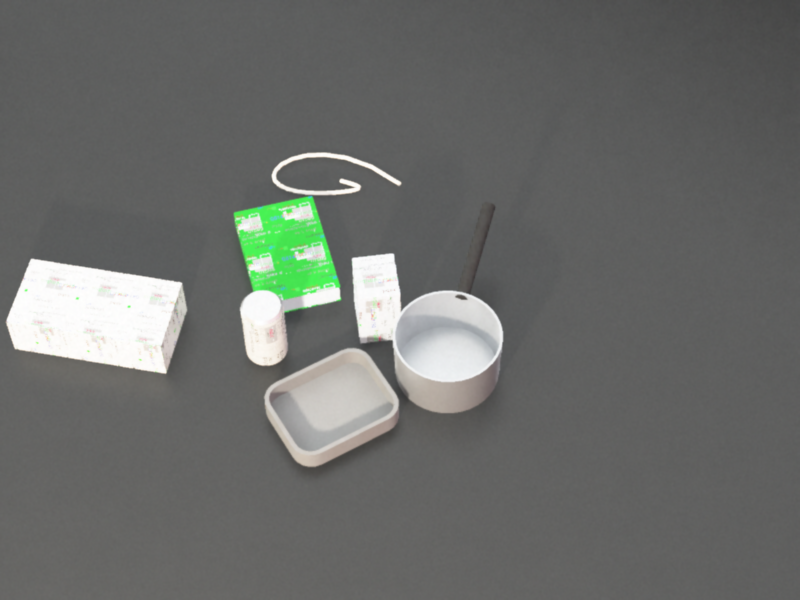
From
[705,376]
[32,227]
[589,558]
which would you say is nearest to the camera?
[589,558]

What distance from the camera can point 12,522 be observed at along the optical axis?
2.69 metres

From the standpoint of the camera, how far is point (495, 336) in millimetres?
2818

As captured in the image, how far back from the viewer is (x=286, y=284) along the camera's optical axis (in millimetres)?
2901

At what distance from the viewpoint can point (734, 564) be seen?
8.662ft

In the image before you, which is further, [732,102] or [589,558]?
[732,102]

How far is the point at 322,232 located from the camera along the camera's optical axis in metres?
2.96

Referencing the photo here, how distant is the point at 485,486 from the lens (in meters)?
2.72

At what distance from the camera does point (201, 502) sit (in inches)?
106.71

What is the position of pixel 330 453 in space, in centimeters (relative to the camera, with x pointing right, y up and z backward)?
(-10.6, -23.5, -273.6)

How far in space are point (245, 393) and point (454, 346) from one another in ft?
1.12

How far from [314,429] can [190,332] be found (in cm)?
27.8

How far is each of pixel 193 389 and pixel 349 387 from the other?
247 millimetres

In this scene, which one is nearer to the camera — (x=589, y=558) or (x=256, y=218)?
(x=589, y=558)

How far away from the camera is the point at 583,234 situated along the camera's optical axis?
9.839 ft

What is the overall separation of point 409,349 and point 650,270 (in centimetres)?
42.8

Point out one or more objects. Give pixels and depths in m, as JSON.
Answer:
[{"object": "can", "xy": [264, 327], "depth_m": 2.762}]

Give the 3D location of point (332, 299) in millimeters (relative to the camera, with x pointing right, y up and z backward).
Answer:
(-110, 1, -2922)
